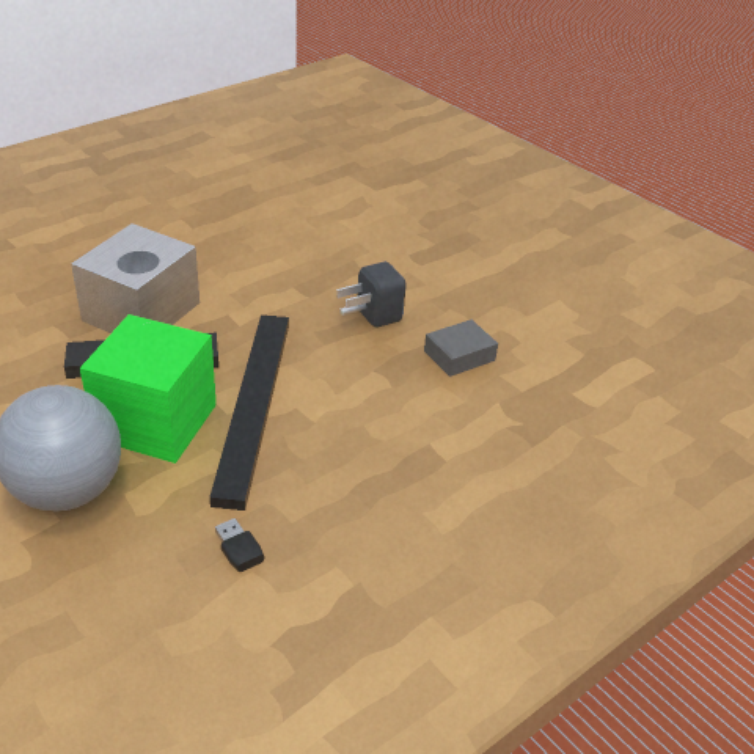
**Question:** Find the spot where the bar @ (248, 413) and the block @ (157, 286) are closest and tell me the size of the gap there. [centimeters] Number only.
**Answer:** 5

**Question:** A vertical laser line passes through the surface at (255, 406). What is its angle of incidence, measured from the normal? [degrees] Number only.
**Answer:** 0

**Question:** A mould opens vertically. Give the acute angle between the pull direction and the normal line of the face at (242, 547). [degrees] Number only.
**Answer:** 1

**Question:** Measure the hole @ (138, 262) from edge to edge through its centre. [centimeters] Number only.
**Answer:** 3

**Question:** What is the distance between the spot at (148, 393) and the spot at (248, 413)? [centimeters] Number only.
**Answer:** 7

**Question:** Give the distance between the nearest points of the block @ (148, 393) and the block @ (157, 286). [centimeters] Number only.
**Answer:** 4

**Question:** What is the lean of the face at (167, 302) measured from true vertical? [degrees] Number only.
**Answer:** 0

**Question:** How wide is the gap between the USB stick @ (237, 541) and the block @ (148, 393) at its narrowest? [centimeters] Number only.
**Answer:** 6

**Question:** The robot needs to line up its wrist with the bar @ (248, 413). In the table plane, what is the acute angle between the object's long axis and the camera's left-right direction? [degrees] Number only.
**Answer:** 86

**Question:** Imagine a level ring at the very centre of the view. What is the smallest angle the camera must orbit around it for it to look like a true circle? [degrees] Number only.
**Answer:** 50

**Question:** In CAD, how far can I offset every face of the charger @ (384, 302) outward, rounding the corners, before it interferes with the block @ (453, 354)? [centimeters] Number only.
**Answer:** 3

